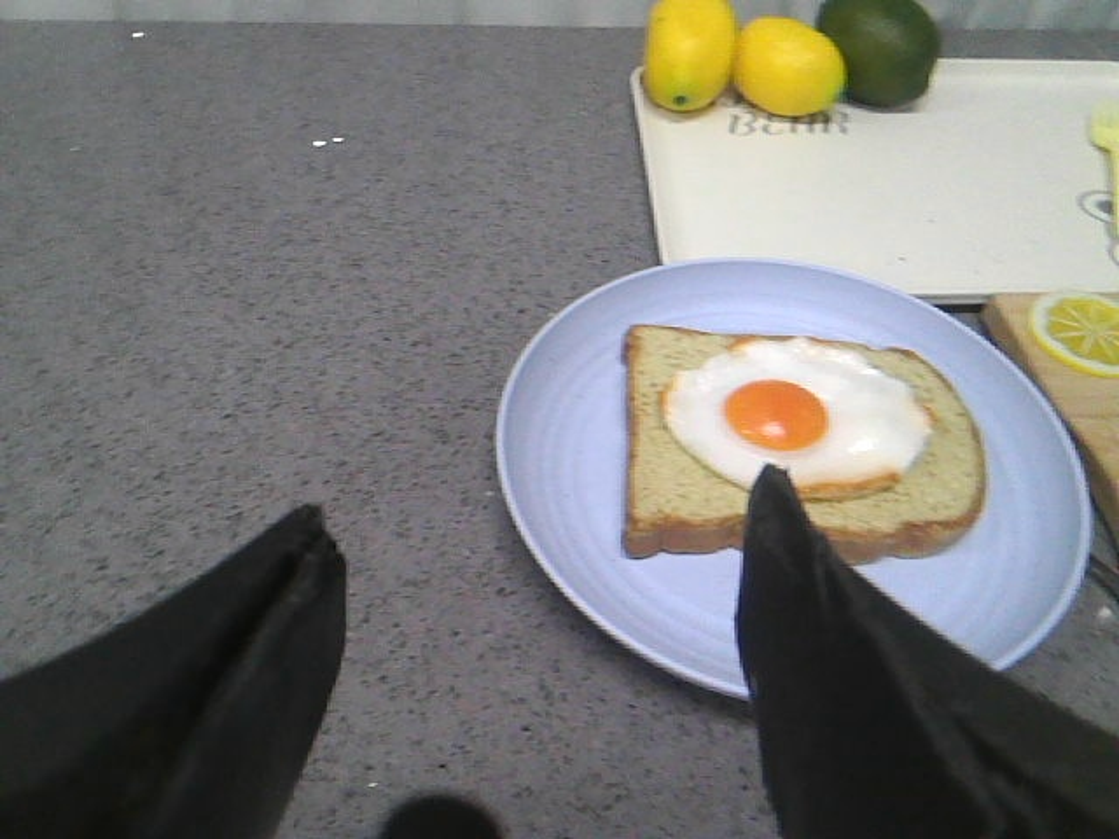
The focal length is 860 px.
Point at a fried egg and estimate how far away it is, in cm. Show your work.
Location: (801, 406)
Opposite edges: (663, 394), (927, 437)
Size in the image = √((927 − 663)² + (437 − 394)²) = 267 px
Physical size ≈ 10.4 cm
Depth = focal length × physical size / size in the image = 860 × 10.4 / 267 = 33.5 cm
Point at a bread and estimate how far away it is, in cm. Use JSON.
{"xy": [686, 507], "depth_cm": 32.3}
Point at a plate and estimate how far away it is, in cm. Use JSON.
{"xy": [1000, 586], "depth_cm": 31.9}
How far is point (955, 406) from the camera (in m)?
0.362
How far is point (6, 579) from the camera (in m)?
0.322
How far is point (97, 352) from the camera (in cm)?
41.0
